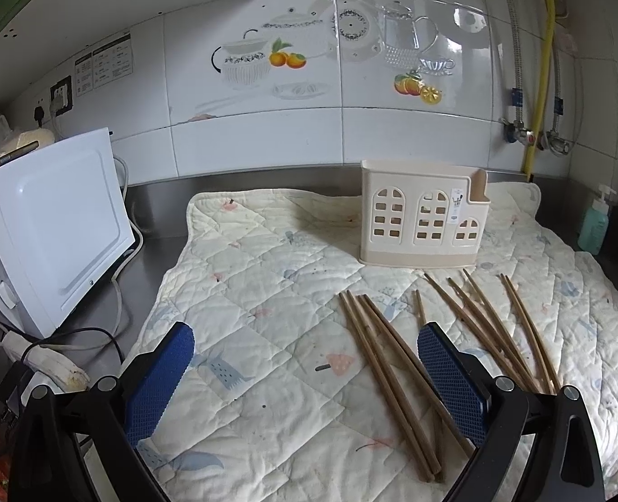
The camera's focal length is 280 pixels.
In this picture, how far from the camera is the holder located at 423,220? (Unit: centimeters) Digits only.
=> 35.5
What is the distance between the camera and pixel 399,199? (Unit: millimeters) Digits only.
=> 347
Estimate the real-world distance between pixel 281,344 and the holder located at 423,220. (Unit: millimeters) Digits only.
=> 243
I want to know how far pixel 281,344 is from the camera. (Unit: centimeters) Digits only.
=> 27.7
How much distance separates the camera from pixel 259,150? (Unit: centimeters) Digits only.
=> 49.0
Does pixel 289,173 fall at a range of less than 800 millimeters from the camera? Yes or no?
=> Yes
